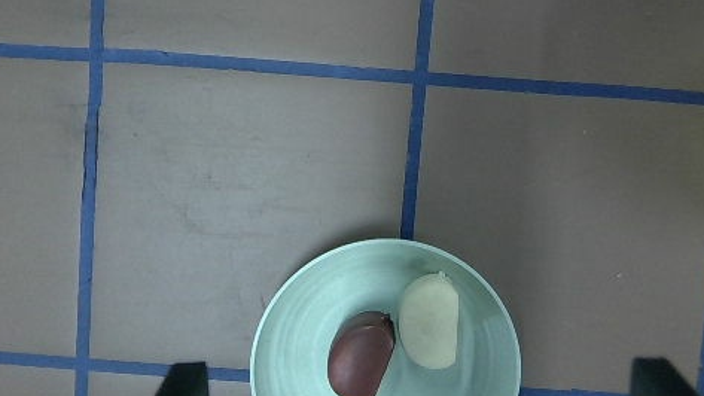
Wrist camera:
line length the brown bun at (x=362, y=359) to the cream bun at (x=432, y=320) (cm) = 5.8
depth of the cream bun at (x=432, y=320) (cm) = 50.6
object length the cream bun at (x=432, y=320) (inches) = 2.7
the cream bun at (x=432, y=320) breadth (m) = 0.045
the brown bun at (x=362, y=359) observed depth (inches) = 19.3
